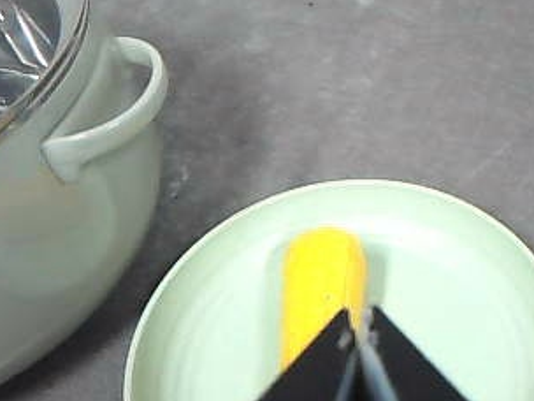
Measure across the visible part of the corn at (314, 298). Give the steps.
True size ≈ 3.9 cm
Endpoints: (282, 297), (365, 300)
Size in the image = √((365 − 282)² + (300 − 297)²) = 83 px
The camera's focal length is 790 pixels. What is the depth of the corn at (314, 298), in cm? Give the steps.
Depth = focal length × true size ÷ size in the image = 790 × 3.9 ÷ 83 = 37.1 cm
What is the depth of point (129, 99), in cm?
36.7
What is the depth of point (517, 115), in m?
0.48
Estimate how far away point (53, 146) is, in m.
0.32
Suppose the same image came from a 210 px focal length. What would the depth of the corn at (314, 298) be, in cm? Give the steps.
Depth = focal length × true size ÷ size in the image = 210 × 3.9 ÷ 83 = 9.9 cm
